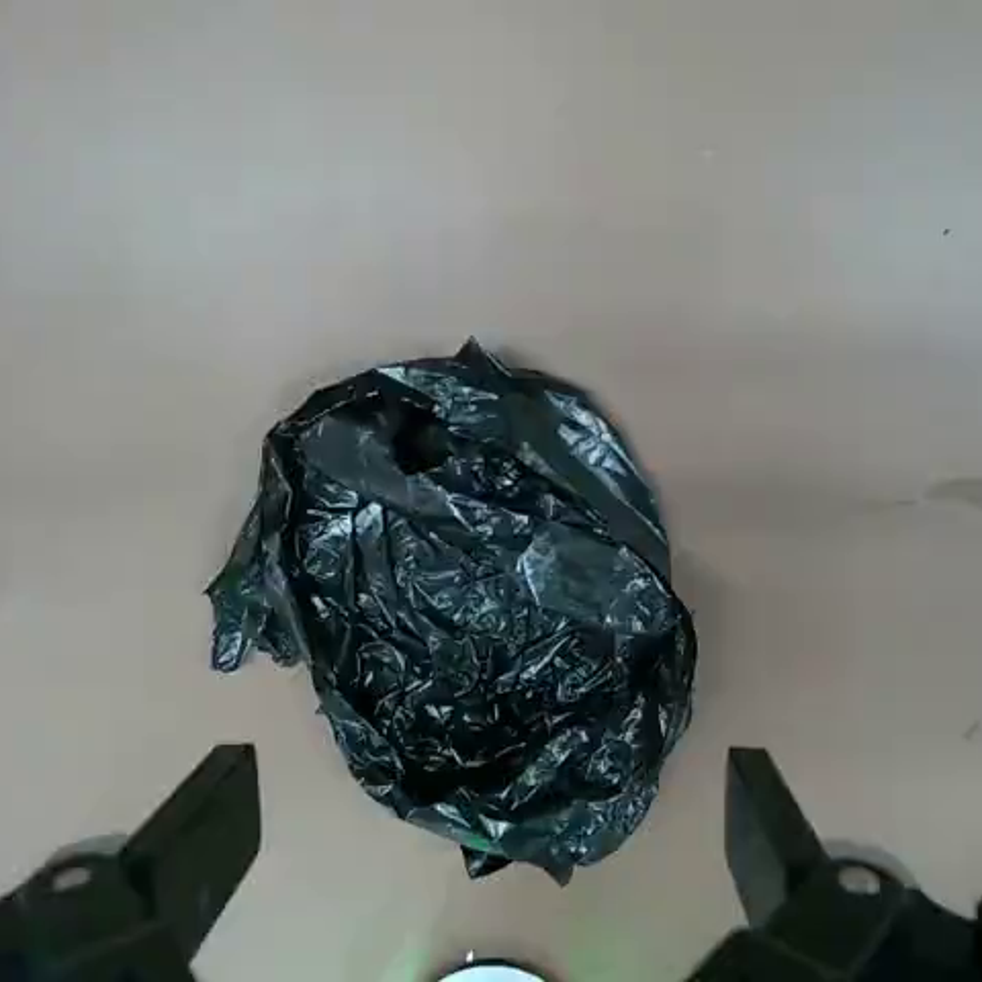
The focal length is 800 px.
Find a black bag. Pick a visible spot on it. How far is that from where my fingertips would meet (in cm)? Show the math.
Where the fingertips would meet: pixel (497, 759), depth ≈ 15.6 cm
Black bag: pixel (524, 649), depth ≈ 61.5 cm
Ahead = object depth − fingertip depth = 61.5 − 15.6 = 45.9 cm
Right of the fingertips ≈ -0.3 cm
Down from the fingertips ≈ 6.3 cm
Distance = √(ahead² + right² + down²) = √(45.9² + (-0.3)² + 6.3²) = 46.3 cm
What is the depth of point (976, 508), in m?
0.598
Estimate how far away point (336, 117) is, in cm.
51.8
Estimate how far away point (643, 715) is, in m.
0.597
